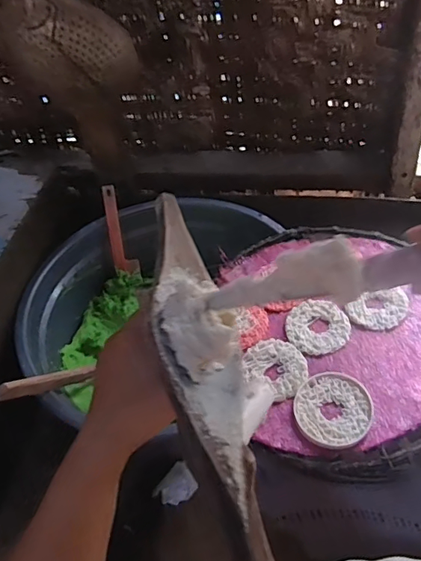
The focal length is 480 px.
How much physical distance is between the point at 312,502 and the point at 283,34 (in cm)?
72.3

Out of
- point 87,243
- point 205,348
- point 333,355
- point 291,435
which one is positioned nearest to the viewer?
point 205,348

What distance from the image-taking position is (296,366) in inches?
22.31

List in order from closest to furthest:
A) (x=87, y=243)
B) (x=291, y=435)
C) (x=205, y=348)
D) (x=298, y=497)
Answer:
(x=205, y=348) → (x=291, y=435) → (x=298, y=497) → (x=87, y=243)

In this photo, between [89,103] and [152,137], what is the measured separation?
9.54 inches

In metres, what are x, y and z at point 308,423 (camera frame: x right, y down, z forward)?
(0.107, 0.156, 0.515)

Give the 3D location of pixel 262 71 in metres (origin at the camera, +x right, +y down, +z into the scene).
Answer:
(0.091, -0.367, 0.851)

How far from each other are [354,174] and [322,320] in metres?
0.44

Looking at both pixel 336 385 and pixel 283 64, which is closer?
pixel 336 385

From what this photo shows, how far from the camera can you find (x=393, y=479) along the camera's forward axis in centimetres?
62.8

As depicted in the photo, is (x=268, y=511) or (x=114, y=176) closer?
(x=268, y=511)

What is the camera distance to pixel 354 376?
55.2 cm

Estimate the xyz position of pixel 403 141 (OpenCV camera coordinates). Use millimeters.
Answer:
(313, -225, 773)

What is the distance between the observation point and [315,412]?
52.4 cm

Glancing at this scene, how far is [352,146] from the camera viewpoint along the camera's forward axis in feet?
2.96

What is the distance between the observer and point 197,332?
11.52 inches

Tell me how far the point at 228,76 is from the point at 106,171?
0.905ft

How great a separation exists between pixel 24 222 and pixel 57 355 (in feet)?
0.66

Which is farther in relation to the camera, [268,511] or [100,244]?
[100,244]

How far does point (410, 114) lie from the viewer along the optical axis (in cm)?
74.0

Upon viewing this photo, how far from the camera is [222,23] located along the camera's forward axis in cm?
80.9

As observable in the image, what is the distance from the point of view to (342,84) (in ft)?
2.73

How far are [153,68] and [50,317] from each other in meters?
0.48
